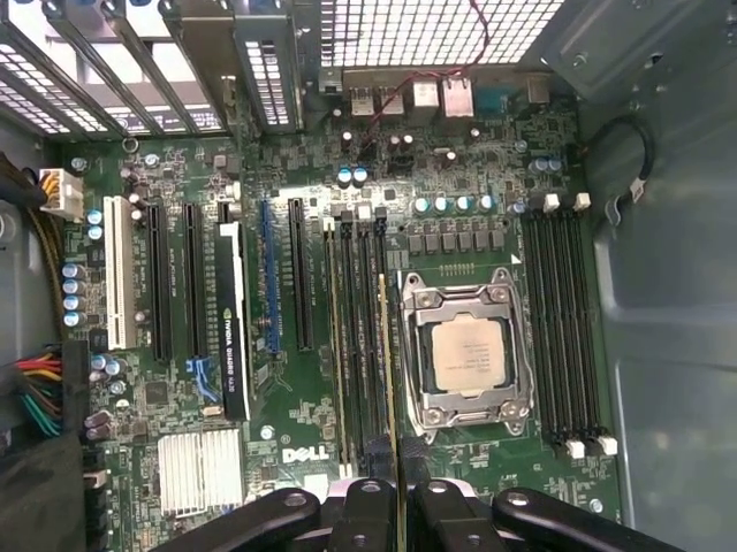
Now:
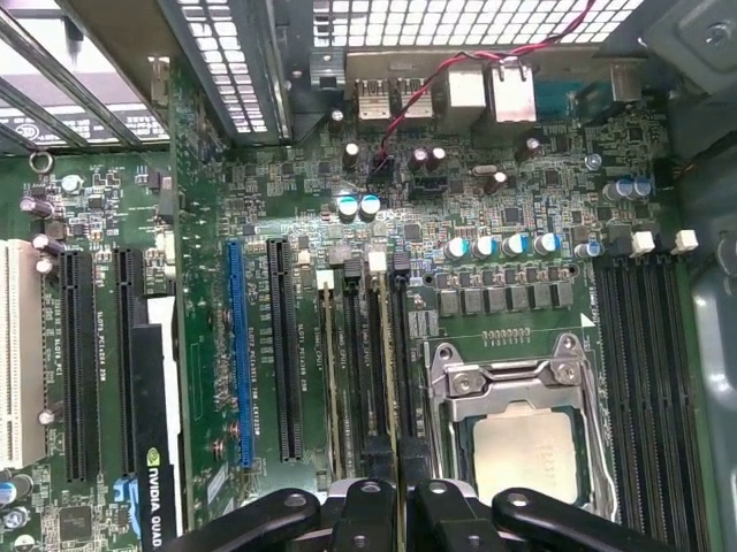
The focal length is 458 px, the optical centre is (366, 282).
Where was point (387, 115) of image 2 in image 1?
[371, 112]
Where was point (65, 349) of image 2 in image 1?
[150, 271]
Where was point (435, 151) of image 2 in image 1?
[405, 137]
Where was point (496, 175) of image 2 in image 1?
[448, 154]
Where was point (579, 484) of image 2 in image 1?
[507, 372]
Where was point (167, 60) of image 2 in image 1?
[233, 78]
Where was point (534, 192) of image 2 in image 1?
[478, 167]
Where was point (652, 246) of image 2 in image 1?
[558, 204]
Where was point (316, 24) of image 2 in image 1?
[323, 53]
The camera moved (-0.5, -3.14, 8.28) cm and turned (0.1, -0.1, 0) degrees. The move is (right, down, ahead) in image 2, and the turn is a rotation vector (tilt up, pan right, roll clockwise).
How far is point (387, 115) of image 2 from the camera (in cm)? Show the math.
Match in image 1: (371, 112)
Lens distortion: small
With the camera's turn undone = (371, 112) rotated by (-0.1, 0.1, 0) degrees = (372, 113)
Parallax in x = 372 - 387 = -15 px
Pixels from centre = 372 - 366 = 6 px
Depth = (focal length · move right - pixels from centre · move ahead) / parallax = (458 · (-0.5) - 6 · 8.28) / (-15) = (-229 - 49.68) / (-15) = -278.68 / (-15) = 18.6 cm
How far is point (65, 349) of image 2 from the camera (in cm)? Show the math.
Match in image 1: (150, 271)
Lens distortion: small
With the camera's turn undone = (150, 271) rotated by (-0.1, 0.1, 0) degrees = (151, 272)
Parallax in x = 151 - 65 = 86 px
Pixels from centre = 151 - 366 = -215 px
Depth = (focal length · move right - pixels from centre · move ahead) / parallax = (458 · (-0.5) - (-215) · 8.28) / 86 = (-229 - (-1780.2)) / 86 = 1551.2 / 86 = 18.0 cm
